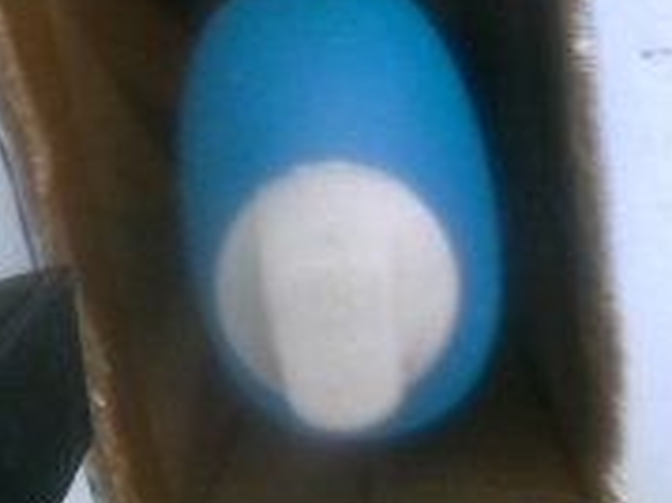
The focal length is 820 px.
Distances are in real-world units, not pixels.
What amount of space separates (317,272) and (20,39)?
6.7 centimetres

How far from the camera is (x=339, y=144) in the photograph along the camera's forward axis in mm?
134

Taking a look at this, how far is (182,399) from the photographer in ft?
0.628

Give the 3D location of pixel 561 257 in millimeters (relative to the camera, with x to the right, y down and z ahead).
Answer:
(43, 1, 155)

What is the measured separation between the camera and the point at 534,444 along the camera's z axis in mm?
171

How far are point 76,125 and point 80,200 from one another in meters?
0.016

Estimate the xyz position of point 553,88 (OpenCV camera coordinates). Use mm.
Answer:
(38, -28, 143)

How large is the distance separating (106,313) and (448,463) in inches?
3.02

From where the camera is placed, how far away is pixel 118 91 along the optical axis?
19.0 cm

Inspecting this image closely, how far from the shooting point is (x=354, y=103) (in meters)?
0.137

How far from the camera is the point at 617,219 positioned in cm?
29.8

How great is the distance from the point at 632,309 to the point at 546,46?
0.613 feet

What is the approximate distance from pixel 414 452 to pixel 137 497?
0.197ft

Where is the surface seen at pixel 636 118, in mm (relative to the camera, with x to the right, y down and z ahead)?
(107, -47, 290)

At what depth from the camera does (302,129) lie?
135mm

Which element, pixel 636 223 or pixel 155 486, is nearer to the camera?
pixel 155 486

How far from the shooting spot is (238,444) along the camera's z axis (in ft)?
0.680

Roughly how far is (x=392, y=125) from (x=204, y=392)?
0.101 m

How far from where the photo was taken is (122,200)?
178mm
